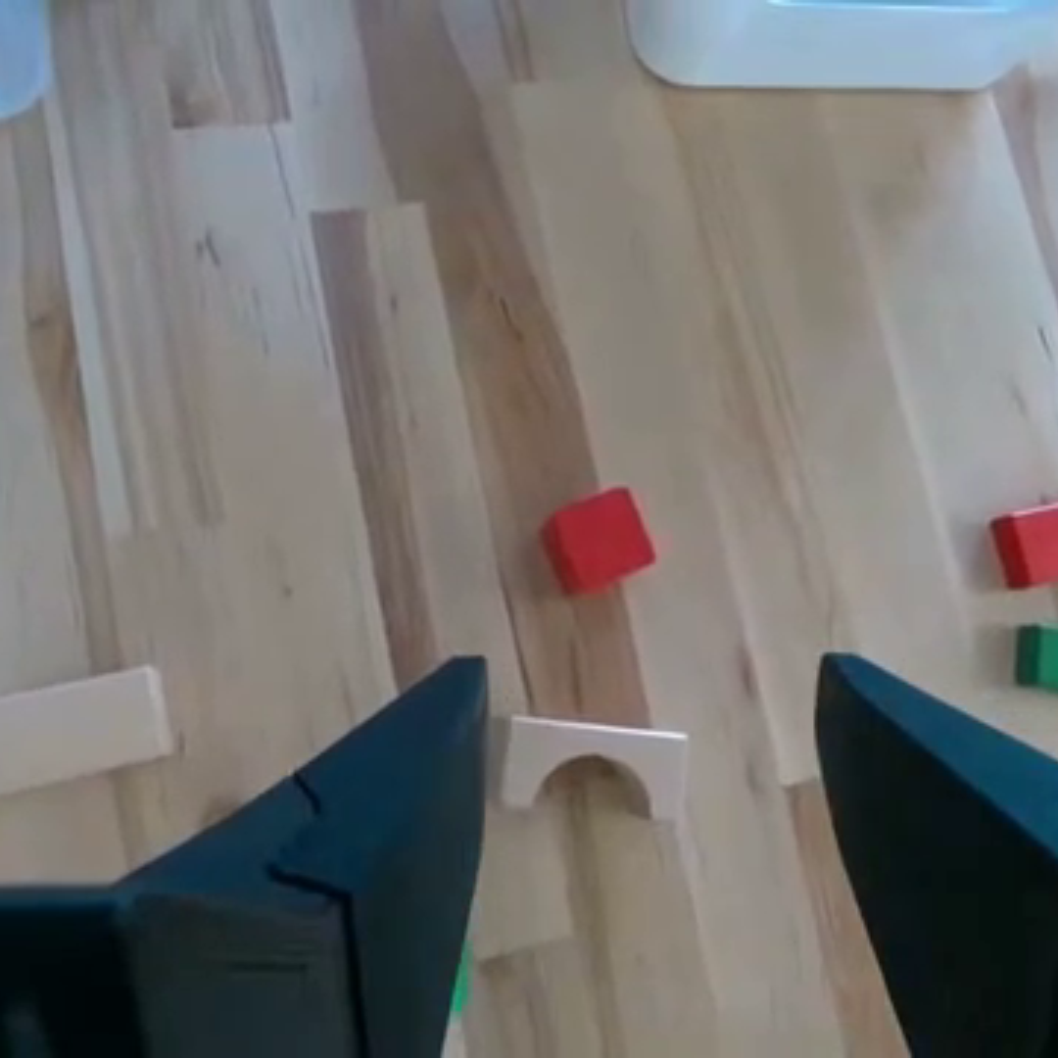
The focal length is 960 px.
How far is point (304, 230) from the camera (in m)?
0.361
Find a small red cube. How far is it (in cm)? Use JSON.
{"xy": [598, 542], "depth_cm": 33.0}
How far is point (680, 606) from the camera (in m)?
0.363
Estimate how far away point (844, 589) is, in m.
0.377
